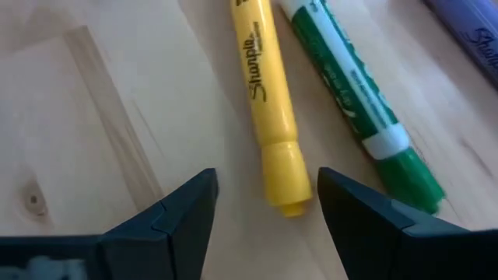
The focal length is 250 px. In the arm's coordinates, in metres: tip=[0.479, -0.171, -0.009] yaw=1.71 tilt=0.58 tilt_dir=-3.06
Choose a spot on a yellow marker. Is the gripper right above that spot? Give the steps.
Yellow marker: pixel (266, 101)
Where the gripper would land: (271, 180)
Error right in the image ≈ -0.003 m
Error up in the image ≈ 0.030 m
Image right, in the arm's axes = (cos(yaw), sin(yaw)) = (cos(1.71), sin(1.71)) = (-0.139, 0.990)
Image up, in the arm's axes = (-sin(yaw), cos(yaw)) = (-0.990, -0.139)
Move = error right × image right + error up × image up = -0.003 × (-0.139, 0.990) + 0.030 × (-0.990, -0.139) = (-0.029, -0.007) m
New position = tip + move = (0.479, -0.171) + (-0.029, -0.007) = (0.450, -0.178) m
Length of the move = √((-0.029)² + (-0.007)²) = 0.030 m
Lined up (within 0.02 m)? 0.030 ≥ 0.02, so no
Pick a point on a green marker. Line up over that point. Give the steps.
Green marker: pixel (357, 108)
Where the gripper would land: (271, 180)
Error right in the image ≈ 0.033 m
Error up in the image ≈ 0.028 m
Image right, in the arm's axes = (cos(yaw), sin(yaw)) = (cos(1.71), sin(1.71)) = (-0.139, 0.990)
Image up, in the arm's axes = (-sin(yaw), cos(yaw)) = (-0.990, -0.139)
Move = error right × image right + error up × image up = 0.033 × (-0.139, 0.990) + 0.028 × (-0.990, -0.139) = (-0.032, 0.029) m
New position = tip + move = (0.479, -0.171) + (-0.032, 0.029) = (0.447, -0.142) m
Length of the move = √((-0.032)² + 0.029²) = 0.043 m
Lined up before moving (within 0.02 m)? 0.043 ≥ 0.02, so no
